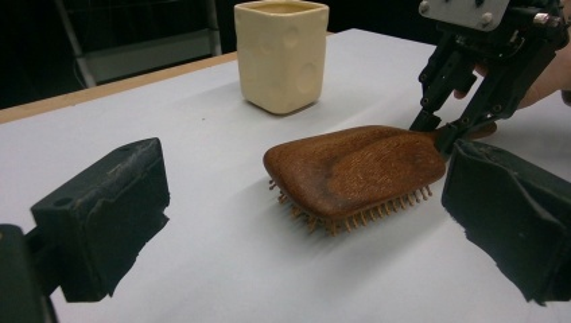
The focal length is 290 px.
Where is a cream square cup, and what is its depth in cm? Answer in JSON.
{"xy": [280, 24], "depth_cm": 27.3}
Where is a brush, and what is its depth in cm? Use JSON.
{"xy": [353, 174], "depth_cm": 19.6}
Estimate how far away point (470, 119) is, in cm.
22.3
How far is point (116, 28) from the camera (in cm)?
153.4
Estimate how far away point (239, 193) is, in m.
0.238
